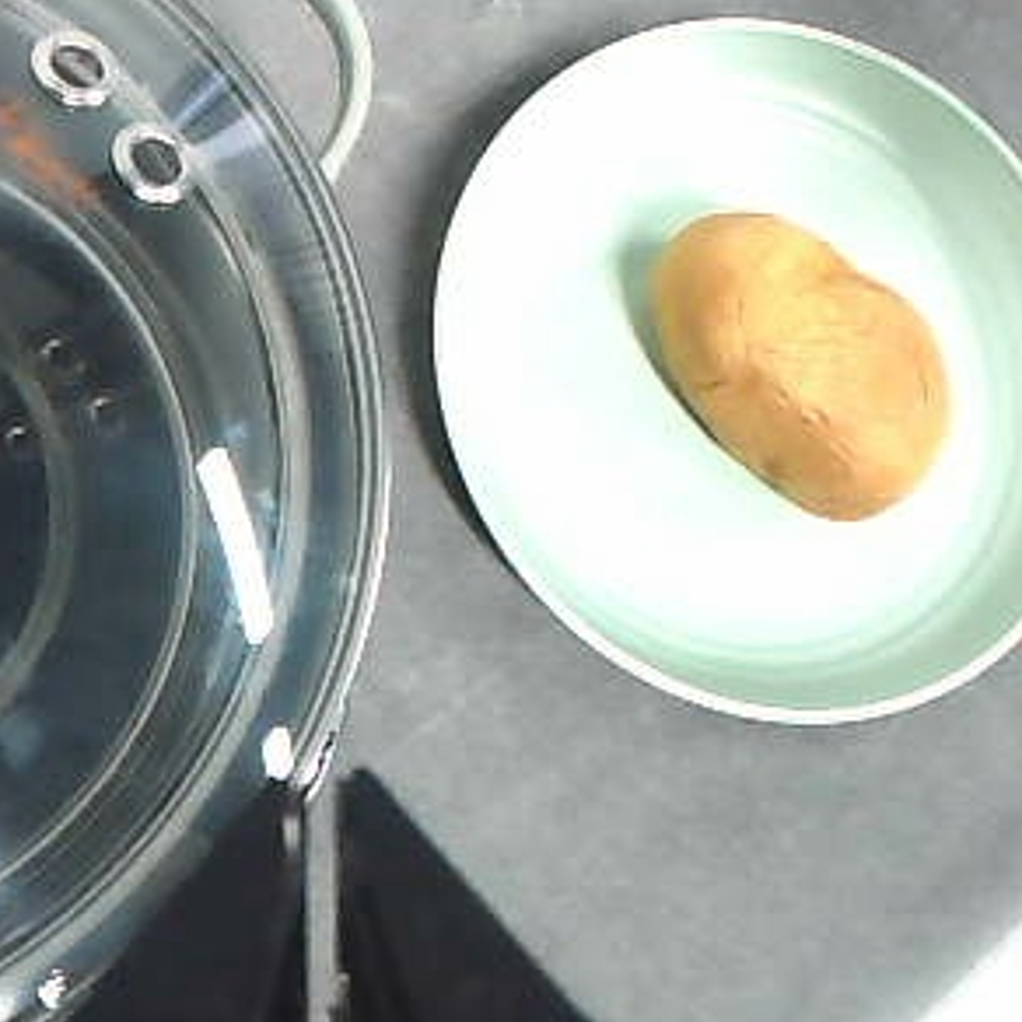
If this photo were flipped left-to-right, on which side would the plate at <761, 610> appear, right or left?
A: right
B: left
B
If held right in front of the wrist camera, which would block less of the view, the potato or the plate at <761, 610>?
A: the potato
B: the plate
A
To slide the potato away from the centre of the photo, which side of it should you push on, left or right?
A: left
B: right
A
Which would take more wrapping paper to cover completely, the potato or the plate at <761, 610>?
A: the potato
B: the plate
B
